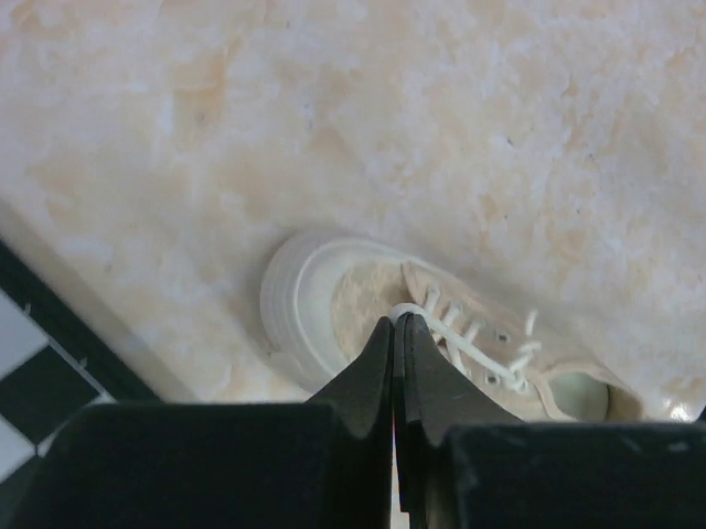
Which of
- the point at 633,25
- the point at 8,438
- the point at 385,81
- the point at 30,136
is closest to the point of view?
the point at 8,438

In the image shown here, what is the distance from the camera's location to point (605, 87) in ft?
1.305

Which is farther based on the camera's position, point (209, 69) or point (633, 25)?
point (633, 25)

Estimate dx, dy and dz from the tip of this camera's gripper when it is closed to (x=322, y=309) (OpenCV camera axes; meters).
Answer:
(-0.031, 0.005, 0.110)

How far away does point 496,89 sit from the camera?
36.2cm

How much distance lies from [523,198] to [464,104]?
0.085 m

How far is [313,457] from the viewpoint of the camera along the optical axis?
0.032m

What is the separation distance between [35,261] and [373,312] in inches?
6.96

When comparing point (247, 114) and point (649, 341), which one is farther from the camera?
point (649, 341)

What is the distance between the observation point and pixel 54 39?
27.4cm

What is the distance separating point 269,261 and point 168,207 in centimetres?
6.4

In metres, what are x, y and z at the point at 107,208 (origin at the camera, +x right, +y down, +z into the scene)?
(-0.133, -0.030, 0.274)

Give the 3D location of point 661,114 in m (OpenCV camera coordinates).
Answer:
(0.290, -0.142, 0.418)

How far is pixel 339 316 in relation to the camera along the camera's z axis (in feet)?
0.858

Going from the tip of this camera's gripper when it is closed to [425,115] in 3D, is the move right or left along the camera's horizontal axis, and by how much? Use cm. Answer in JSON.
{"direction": "right", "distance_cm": 3.7}

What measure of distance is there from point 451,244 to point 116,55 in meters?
0.235

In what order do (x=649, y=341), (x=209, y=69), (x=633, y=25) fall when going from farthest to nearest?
(x=633, y=25) → (x=649, y=341) → (x=209, y=69)

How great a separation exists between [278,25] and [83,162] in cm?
14.5

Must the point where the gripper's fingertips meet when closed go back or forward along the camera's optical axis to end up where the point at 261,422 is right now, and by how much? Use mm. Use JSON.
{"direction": "back", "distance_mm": 114}

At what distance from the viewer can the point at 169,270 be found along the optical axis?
28.1 centimetres

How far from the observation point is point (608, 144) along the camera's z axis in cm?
39.3

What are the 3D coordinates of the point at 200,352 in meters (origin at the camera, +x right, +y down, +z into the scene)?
(-0.086, 0.050, 0.281)

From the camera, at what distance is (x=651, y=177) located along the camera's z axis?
406 millimetres

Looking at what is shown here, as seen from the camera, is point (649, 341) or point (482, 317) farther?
point (649, 341)

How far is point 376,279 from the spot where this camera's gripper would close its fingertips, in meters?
0.120

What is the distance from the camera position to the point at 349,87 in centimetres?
32.4

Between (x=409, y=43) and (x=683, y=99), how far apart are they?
293mm
